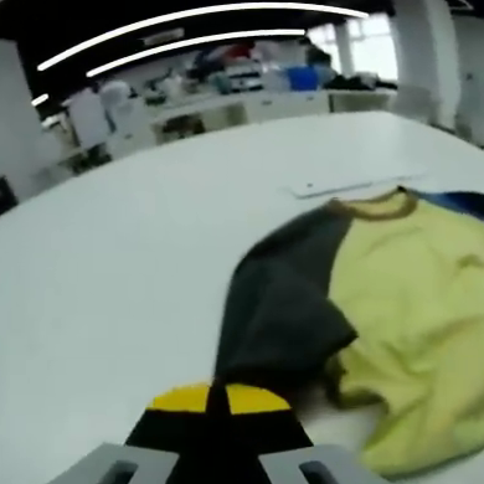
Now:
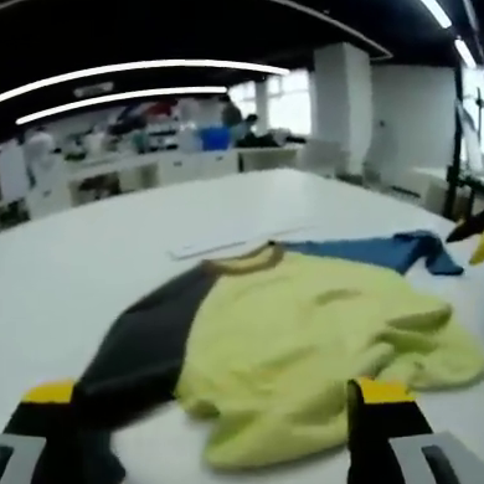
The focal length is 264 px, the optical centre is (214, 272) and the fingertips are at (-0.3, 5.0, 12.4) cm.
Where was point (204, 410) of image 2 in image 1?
[360, 393]
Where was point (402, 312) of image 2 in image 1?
out of view
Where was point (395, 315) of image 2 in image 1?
out of view
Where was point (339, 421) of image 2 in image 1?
out of view
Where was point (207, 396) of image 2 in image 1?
[362, 376]
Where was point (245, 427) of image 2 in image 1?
[404, 420]
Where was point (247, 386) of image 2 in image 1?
[400, 364]
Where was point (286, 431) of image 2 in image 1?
[449, 427]
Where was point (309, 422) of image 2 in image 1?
[467, 417]
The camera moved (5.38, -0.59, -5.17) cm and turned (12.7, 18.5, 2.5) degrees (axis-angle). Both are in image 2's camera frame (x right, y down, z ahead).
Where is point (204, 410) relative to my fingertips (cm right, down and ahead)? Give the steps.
In image 1: (360, 393)
Lens distortion: too large to triangulate
Estimated depth ~ 18.4 cm
Right of the camera ~ -0.8 cm
Down from the camera ~ 10.6 cm
From the fingertips = (right, down, depth) - fingertips = (-0.8, 10.6, 18.4) - (-0.3, 5.0, 12.4) = (-0.5, 5.6, 6.0) cm
Would the fingertips close on that exact spot? no
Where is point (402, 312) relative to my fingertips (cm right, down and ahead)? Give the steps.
In image 1: out of view, so can't triangulate
Estimated depth ~ 23.0 cm
Right of the camera ~ 20.3 cm
Down from the camera ~ 4.2 cm
From the fingertips = (right, down, depth) - fingertips = (20.3, 4.2, 23.0) - (-0.3, 5.0, 12.4) = (20.6, -0.8, 10.6) cm
Would the fingertips close on that exact spot? no
